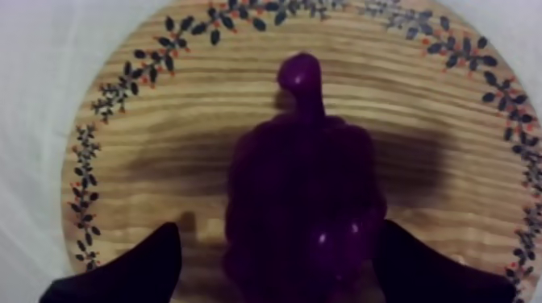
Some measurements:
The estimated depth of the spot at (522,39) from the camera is 4.8 in.
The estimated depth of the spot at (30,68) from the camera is 7.2 in.
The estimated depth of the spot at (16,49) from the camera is 7.1 in.
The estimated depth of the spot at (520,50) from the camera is 4.8 in.
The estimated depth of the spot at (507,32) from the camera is 4.8 in.
